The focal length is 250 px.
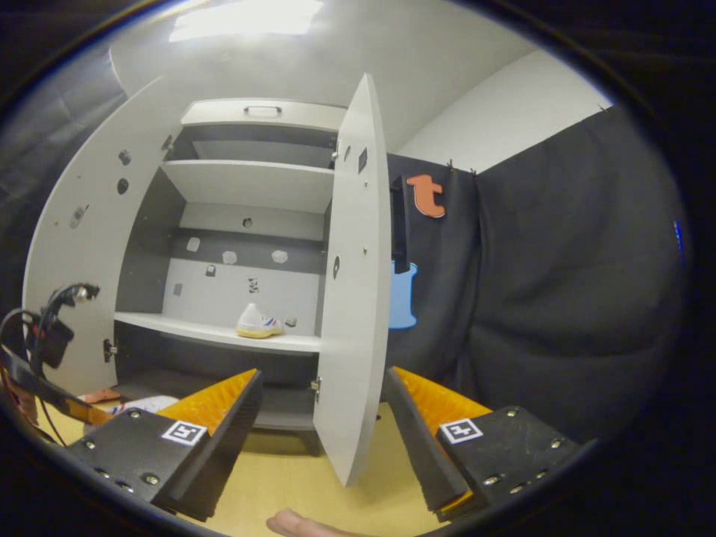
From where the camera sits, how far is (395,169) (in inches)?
45.49

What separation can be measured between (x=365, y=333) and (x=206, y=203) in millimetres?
763

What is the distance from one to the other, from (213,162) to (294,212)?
351 millimetres

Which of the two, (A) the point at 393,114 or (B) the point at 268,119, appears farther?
(A) the point at 393,114

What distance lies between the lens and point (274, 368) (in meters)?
0.628

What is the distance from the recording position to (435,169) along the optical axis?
1.217 metres

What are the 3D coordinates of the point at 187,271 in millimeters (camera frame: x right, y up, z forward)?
(-538, -6, 621)

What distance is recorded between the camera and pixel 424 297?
3.410 feet

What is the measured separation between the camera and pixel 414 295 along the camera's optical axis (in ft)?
3.369

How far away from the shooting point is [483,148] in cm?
125.6

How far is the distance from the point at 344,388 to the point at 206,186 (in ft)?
2.284

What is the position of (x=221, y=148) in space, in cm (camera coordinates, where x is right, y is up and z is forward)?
(-41.9, 44.7, 58.7)

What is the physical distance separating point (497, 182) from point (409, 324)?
3.303 ft

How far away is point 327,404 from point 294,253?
0.544m

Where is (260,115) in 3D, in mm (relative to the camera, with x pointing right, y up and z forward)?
(-253, 496, 505)

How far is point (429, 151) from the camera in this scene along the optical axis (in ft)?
6.006

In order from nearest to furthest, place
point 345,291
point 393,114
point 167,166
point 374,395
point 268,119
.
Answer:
point 374,395 < point 345,291 < point 167,166 < point 268,119 < point 393,114

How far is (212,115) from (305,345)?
0.747 metres

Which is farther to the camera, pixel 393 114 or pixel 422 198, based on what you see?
pixel 393 114

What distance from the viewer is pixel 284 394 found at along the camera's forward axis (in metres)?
0.567

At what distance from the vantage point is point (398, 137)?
86.08 inches

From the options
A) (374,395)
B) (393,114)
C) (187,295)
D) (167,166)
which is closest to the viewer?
(374,395)

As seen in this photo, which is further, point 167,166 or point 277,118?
point 277,118
